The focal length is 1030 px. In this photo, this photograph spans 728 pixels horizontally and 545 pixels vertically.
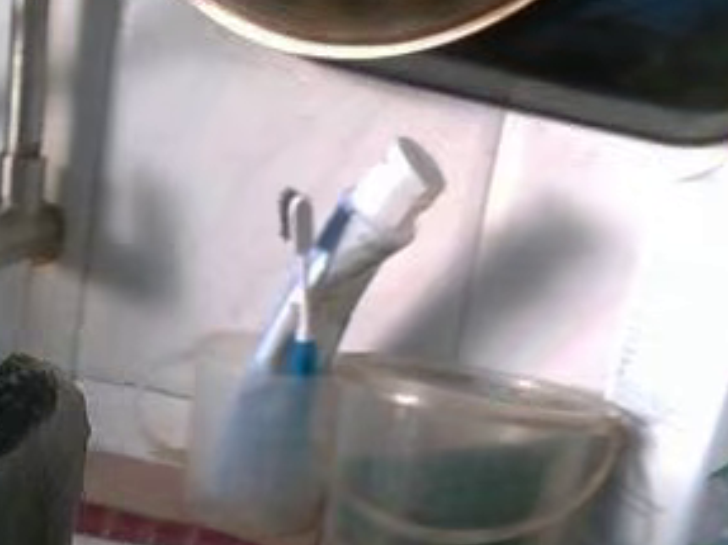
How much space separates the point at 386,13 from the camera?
0.421m

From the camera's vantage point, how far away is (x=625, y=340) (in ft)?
1.453

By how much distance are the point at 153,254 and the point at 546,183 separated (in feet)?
0.635

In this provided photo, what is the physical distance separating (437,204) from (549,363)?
9.3 cm

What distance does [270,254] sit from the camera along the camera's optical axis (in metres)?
0.502

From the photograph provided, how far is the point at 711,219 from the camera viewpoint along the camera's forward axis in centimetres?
39.5

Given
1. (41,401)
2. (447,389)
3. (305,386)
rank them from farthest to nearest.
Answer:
(305,386) → (447,389) → (41,401)

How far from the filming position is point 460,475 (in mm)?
386

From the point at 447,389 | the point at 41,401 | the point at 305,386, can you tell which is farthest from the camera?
the point at 305,386

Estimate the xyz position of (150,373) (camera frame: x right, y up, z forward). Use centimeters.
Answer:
(-10.9, -5.2, 51.9)

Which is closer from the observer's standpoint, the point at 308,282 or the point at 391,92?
the point at 308,282

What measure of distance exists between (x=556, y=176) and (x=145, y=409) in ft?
0.772

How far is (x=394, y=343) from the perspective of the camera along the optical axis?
50.1cm

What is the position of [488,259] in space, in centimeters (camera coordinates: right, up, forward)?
(5.9, 0.6, 49.0)

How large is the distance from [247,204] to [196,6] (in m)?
0.094

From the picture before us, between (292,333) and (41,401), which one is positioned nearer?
(41,401)

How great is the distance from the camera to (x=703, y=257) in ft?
1.288

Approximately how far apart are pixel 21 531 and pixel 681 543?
0.360m

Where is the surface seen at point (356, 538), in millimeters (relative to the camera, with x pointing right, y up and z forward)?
(-3, -107, 404)

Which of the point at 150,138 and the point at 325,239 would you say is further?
the point at 150,138

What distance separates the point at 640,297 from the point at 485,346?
0.088m

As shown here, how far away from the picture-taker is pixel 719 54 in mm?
420

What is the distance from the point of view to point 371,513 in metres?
0.400
